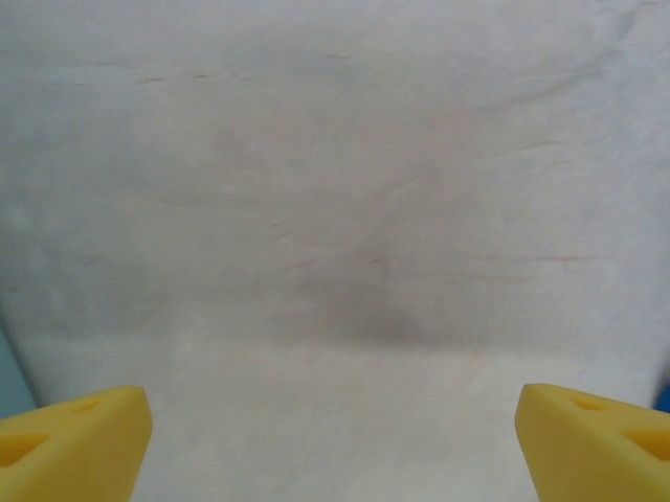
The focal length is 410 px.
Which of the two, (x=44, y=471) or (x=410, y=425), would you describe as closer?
(x=44, y=471)

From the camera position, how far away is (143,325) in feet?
0.420

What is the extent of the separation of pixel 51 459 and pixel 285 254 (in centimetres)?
7.8

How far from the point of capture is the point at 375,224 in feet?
0.418

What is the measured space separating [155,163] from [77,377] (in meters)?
0.072

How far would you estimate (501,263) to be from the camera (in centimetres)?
12.5

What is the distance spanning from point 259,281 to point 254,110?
55 millimetres

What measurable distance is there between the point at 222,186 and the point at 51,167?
5.7cm

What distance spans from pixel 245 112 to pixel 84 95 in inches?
2.13

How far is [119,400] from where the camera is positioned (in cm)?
8.2

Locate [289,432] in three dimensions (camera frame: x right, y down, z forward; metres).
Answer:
(-0.012, 0.055, 0.125)

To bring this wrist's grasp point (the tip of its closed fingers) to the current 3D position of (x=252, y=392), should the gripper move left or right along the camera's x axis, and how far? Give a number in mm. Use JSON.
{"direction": "left", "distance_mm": 24}

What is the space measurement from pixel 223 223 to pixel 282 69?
53 millimetres

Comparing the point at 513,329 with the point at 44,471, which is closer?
the point at 44,471

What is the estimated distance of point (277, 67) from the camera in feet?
0.432

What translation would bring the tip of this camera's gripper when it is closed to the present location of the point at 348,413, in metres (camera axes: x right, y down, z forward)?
(0.005, 0.014, 0.032)

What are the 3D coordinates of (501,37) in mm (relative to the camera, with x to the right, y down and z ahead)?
(55, -69, 130)

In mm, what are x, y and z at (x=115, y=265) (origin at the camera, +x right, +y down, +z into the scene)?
(-68, 4, 130)

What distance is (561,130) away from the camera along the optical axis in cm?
12.7

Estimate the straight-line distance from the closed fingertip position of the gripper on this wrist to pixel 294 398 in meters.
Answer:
0.036

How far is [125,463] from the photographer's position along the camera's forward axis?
8.4cm

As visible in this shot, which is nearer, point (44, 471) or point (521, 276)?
point (44, 471)

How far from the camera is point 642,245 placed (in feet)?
0.408

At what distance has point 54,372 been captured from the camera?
0.128 meters

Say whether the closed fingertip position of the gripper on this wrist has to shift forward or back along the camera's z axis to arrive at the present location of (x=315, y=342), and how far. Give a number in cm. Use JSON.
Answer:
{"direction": "forward", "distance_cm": 3.3}
